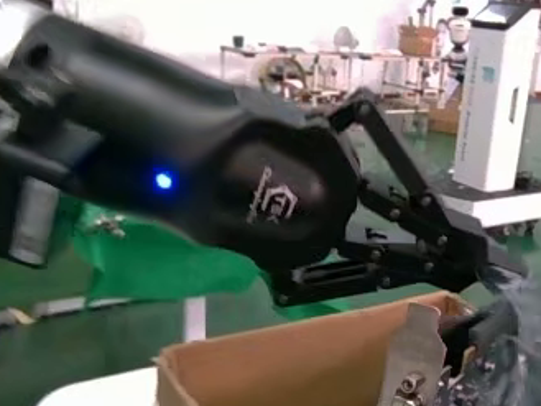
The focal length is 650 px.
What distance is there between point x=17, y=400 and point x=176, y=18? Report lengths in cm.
~435.1 cm
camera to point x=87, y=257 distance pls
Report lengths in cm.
Roughly 133.5 cm from the viewpoint.
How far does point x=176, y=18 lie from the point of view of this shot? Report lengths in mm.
Somewhere near 5765 mm.
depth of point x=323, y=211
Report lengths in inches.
Roughly 11.6 in from the viewpoint.
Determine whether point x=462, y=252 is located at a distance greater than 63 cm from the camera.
No
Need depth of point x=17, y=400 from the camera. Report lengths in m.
Close to 1.980 m.
